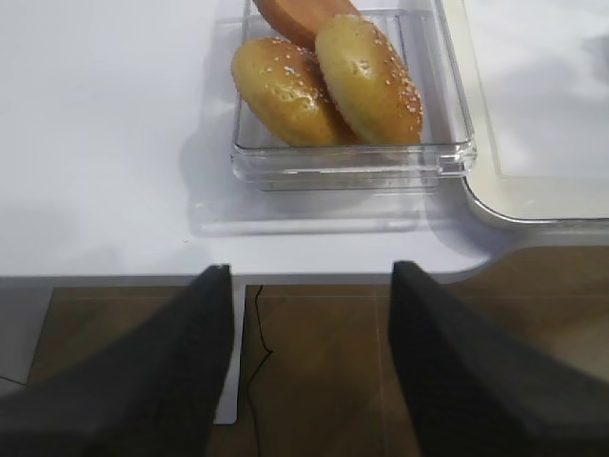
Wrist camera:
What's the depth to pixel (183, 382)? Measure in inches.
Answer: 3.1
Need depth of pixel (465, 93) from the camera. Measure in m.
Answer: 0.322
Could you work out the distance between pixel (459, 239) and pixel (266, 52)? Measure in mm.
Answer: 156
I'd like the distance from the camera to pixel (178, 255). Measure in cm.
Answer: 28.1
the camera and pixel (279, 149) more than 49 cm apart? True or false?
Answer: False.
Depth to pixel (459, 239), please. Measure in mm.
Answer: 277
